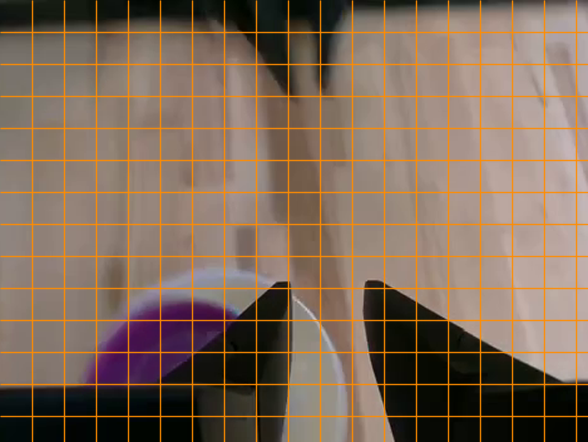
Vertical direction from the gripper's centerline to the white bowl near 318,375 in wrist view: Down.
